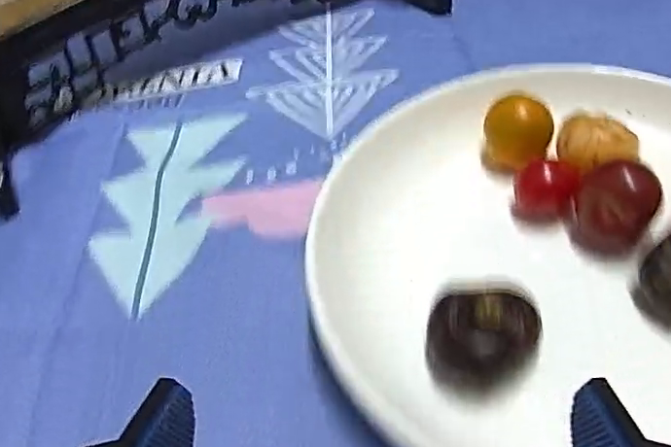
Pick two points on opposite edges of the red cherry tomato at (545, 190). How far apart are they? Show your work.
True span ≈ 2.9 cm
Edges: (544, 223), (547, 159)
Span in pixels = √((547 - 544)² + (223 - 159)²) = 64 px
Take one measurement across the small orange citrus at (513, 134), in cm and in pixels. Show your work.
True span ≈ 3.4 cm
Edges: (483, 134), (552, 134)
Span in pixels = 552 - 483 = 69 px
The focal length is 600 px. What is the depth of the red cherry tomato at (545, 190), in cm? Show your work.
Distance = focal length · true span / span in pixels = 600 · 2.9 / 64 = 27.2 cm
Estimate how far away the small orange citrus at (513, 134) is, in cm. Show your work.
Distance = focal length · true span / span in pixels = 600 · 3.4 / 69 = 29.6 cm
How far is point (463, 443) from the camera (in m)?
0.189
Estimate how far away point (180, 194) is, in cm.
32.7
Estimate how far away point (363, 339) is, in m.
0.213
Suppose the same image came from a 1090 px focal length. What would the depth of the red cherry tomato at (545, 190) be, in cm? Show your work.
Distance = focal length · true span / span in pixels = 1090 · 2.9 / 64 = 49.4 cm
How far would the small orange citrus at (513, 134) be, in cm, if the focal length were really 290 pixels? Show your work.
Distance = focal length · true span / span in pixels = 290 · 3.4 / 69 = 14.3 cm
